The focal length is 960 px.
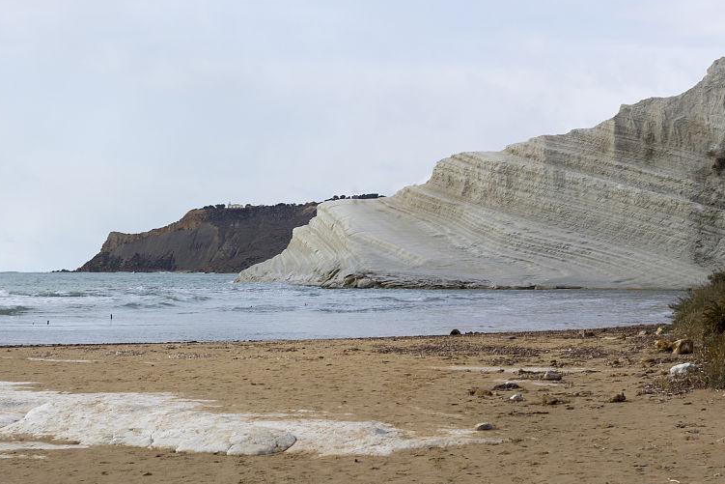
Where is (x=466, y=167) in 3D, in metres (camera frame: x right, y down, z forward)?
(6.02, -4.31, 55.92)

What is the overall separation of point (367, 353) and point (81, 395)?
676cm

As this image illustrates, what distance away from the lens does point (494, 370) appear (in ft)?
38.4

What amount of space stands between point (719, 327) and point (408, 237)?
140 ft

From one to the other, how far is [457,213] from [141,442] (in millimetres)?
48349

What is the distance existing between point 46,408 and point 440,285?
41.2m

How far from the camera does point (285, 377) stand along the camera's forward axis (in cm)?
1098

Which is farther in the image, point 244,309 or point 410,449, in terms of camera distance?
point 244,309

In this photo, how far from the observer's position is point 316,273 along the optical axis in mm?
56241

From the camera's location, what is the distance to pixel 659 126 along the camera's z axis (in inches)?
2078

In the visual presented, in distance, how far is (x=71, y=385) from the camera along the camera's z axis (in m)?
10.2

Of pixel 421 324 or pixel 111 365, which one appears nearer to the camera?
pixel 111 365

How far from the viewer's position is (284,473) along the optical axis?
19.4 ft

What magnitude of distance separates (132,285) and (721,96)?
1585 inches

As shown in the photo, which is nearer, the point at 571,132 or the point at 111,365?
the point at 111,365

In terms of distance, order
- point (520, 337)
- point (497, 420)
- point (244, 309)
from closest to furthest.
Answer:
point (497, 420), point (520, 337), point (244, 309)

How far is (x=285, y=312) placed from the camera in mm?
31192

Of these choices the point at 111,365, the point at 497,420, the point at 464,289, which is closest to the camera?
the point at 497,420

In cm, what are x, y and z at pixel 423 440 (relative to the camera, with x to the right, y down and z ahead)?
(42, 137, 679)

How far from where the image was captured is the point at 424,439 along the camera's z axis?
22.4 ft

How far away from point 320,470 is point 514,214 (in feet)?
157

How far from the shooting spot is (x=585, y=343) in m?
16.1

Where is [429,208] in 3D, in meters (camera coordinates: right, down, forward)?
(3.89, -1.99, 56.63)
